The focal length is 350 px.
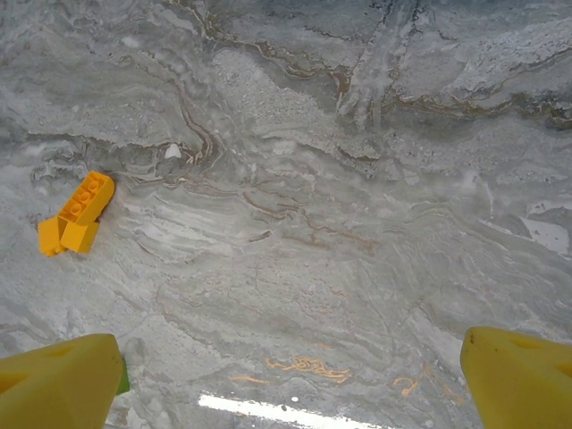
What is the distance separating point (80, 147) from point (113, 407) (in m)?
0.311

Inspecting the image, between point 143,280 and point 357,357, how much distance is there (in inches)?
9.21

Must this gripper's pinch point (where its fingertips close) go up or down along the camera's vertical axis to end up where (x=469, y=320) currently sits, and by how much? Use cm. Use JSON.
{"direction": "down", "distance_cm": 4.7}

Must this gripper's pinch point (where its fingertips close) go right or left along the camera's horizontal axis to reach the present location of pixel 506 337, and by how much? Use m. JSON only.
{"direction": "right", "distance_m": 0.051}

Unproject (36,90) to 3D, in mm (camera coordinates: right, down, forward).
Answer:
(-359, -178, 494)

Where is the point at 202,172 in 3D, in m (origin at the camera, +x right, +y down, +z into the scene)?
(-0.091, -0.046, 0.376)

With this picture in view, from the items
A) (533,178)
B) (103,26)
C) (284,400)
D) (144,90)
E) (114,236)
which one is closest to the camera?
(533,178)

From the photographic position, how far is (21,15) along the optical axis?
538 mm

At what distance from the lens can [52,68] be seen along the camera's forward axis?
0.492m

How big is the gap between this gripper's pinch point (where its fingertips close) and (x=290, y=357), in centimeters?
23.4

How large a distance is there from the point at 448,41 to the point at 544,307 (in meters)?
0.240

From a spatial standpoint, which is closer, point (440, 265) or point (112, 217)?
point (440, 265)

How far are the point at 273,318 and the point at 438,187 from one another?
186 millimetres

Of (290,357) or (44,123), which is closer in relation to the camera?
(290,357)

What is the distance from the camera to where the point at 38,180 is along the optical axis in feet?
1.499

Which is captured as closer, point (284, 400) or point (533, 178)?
point (533, 178)

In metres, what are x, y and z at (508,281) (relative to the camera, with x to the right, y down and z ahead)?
(0.170, 0.052, 0.266)

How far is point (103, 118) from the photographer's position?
0.440 m

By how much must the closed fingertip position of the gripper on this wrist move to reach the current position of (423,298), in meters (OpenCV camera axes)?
(0.110, 0.033, 0.190)

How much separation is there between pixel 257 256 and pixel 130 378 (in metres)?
0.186

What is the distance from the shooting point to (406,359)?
0.279m

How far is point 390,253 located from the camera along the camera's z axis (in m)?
0.298

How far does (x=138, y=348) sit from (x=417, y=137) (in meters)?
0.345

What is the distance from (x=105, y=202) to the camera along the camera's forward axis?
401mm

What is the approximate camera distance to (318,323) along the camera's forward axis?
30.7 cm

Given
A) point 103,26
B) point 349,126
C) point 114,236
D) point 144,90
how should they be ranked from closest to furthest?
point 349,126 < point 114,236 < point 144,90 < point 103,26

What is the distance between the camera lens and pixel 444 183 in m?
0.295
